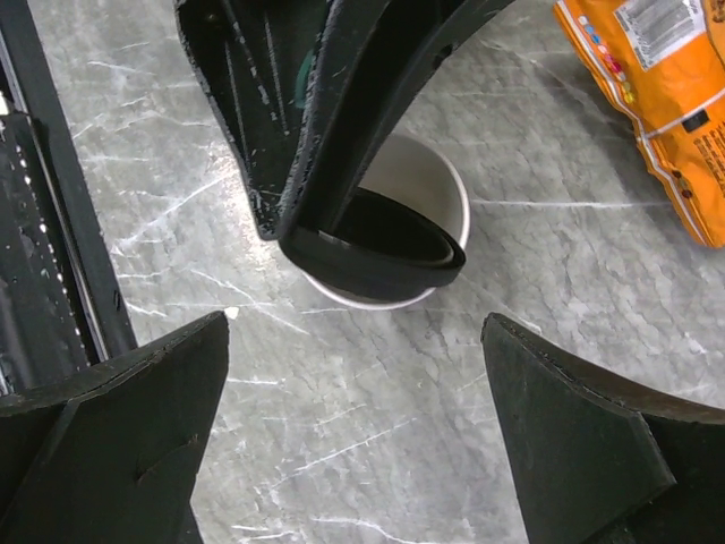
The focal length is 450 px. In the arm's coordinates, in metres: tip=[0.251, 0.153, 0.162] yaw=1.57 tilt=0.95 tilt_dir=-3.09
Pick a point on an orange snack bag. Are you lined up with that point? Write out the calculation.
Orange snack bag: pixel (653, 53)
Spot straight below the gripper: (380, 313)
Gap right in the picture: about 0.150 m
Gap up in the picture: about 0.141 m
Picture right, in the arm's axes = (cos(yaw), sin(yaw)) = (cos(1.57), sin(1.57)) = (0.001, 1.000)
Picture up, in the arm's axes = (-sin(yaw), cos(yaw)) = (-1.000, 0.001)
Move = gap right * picture right + gap up * picture up = 0.150 * (0.001, 1.000) + 0.141 * (-1.000, 0.001) = (-0.141, 0.150) m
Goal = tip + move = (0.251, 0.153) + (-0.141, 0.150) = (0.110, 0.303) m
Distance to move = sqrt((-0.141)^2 + 0.150^2) = 0.206 m
Lined up (within 0.02 m)? 0.206 >= 0.02, so no
